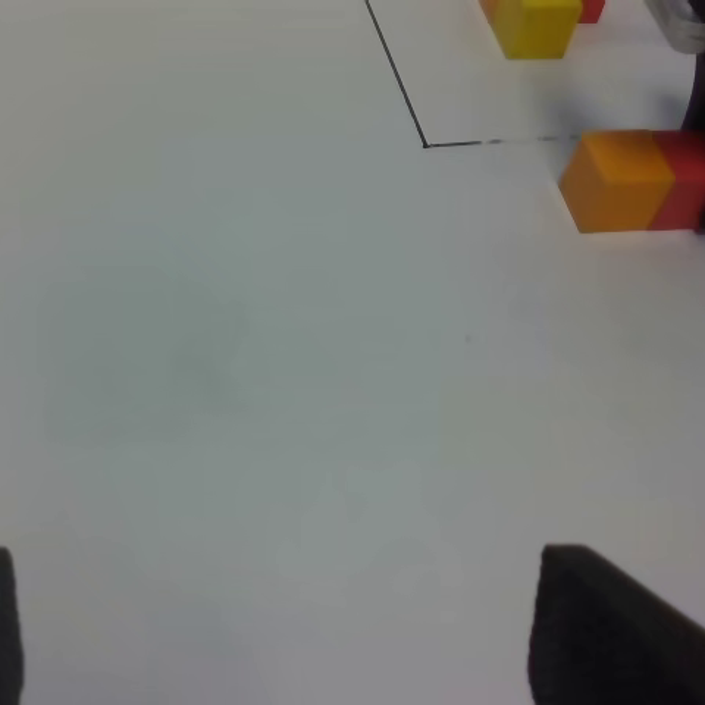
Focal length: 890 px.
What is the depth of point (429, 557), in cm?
38.3
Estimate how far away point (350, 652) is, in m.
0.357
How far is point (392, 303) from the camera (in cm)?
46.8
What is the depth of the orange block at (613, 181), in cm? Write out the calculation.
True size ≈ 6.2 cm
Edge pixels: (560, 184), (673, 178)
Apparent size = √((673 - 560)² + (184 - 178)²) = 113 px
Depth = focal length · true size / apparent size = 890 · 6.2 / 113 = 48.8 cm
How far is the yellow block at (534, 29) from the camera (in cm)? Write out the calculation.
True size ≈ 5.1 cm
Edge pixels: (494, 29), (573, 29)
Apparent size = 573 - 494 = 79 px
Depth = focal length · true size / apparent size = 890 · 5.1 / 79 = 57.5 cm
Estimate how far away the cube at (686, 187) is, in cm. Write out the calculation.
True size ≈ 5.2 cm
Edge pixels: (684, 228), (689, 133)
Apparent size = √((689 - 684)² + (228 - 133)²) = 95 px
Depth = focal length · true size / apparent size = 890 · 5.2 / 95 = 48.7 cm
